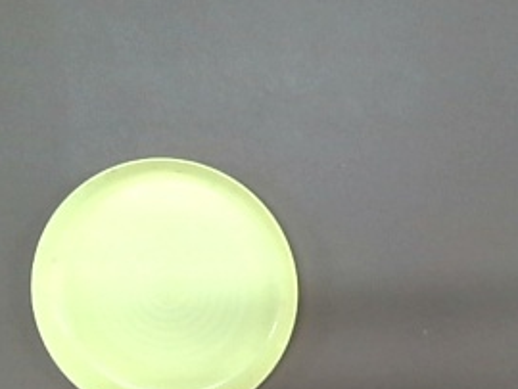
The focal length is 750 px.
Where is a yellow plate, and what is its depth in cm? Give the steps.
Pixel: (164, 282)
Edge pixels: (31, 290), (296, 290)
Apparent size = 296 - 31 = 265 px
Physical size: about 18.8 cm
Depth = focal length * physical size / apparent size = 750 * 18.8 / 265 = 53.2 cm
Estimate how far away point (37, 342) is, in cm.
54.4
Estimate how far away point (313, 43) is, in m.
0.513
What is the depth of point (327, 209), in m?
0.530
